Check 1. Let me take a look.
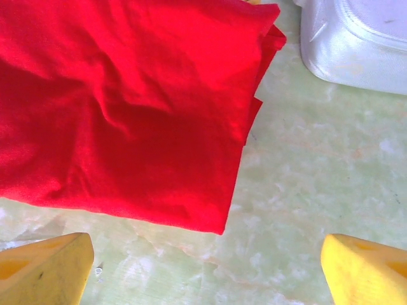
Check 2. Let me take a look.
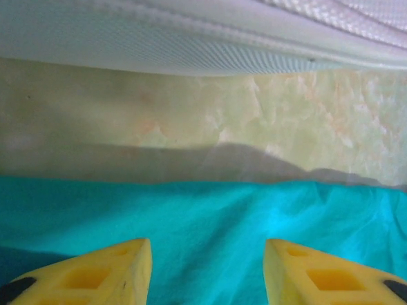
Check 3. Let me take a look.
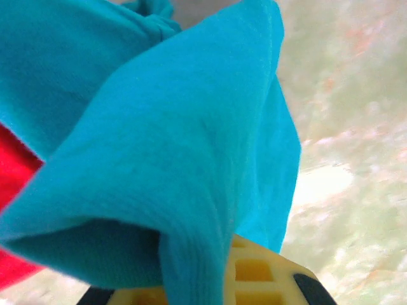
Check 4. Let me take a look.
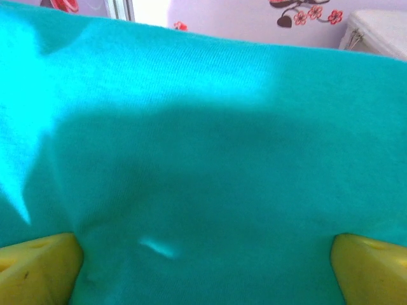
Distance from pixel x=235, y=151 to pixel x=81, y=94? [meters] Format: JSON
{"result_m": 0.056}
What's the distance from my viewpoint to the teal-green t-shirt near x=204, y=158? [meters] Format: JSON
{"result_m": 0.087}
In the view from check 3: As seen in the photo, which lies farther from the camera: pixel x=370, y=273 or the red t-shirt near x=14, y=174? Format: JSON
{"result": "pixel x=370, y=273"}
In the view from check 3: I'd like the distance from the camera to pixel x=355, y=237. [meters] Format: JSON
{"result_m": 0.293}
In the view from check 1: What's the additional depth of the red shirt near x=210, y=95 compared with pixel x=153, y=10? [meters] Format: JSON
{"result_m": 0.040}
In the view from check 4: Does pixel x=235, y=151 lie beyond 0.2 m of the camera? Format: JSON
{"result": false}
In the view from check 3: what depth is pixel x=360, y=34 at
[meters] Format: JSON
{"result_m": 0.237}
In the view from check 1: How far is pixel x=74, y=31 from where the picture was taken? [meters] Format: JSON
{"result_m": 0.182}
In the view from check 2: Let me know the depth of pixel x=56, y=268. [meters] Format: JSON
{"result_m": 0.069}
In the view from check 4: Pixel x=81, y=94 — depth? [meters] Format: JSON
{"result_m": 0.084}
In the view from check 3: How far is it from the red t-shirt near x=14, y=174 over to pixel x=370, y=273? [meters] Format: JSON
{"result_m": 0.391}
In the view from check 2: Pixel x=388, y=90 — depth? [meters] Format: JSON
{"result_m": 0.269}
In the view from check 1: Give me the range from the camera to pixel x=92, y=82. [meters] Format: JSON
{"result_m": 0.193}
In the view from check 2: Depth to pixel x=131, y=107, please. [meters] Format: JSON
{"result_m": 0.121}
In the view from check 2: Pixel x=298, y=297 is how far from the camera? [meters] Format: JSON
{"result_m": 0.064}
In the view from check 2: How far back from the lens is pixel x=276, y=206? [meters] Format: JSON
{"result_m": 0.158}
